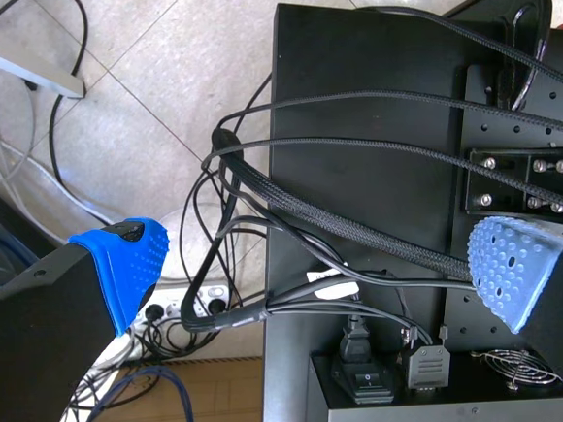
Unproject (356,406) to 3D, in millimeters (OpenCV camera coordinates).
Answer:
(53, 138, 263)

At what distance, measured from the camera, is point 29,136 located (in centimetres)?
76.0

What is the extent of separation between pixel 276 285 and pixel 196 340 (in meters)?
0.573

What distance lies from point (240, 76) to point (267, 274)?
567 millimetres

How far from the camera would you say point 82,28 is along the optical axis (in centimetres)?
74.6

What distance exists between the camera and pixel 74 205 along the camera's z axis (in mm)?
785

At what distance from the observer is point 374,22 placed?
308 mm

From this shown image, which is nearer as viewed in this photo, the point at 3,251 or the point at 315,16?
the point at 315,16

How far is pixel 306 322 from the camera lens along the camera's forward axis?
338 mm

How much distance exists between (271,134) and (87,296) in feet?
0.832

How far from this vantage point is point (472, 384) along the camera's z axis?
29.3 cm

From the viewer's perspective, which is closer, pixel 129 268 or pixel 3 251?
pixel 129 268

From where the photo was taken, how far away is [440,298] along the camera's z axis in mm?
344

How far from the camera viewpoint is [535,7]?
0.950ft

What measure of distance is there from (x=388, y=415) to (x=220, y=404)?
0.505 meters

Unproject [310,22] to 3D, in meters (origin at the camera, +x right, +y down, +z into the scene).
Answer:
(0.023, -0.149, 0.303)

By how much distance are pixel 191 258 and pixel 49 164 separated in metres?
0.339

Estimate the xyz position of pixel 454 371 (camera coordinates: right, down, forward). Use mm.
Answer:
(146, 135, 314)

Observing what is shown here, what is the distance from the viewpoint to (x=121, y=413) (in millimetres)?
664

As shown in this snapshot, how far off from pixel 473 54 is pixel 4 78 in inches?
32.35

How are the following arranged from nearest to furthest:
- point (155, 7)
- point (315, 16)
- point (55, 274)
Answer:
point (55, 274) → point (315, 16) → point (155, 7)

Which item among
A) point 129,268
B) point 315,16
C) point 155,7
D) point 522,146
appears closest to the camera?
point 129,268

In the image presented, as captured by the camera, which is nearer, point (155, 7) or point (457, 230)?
point (457, 230)
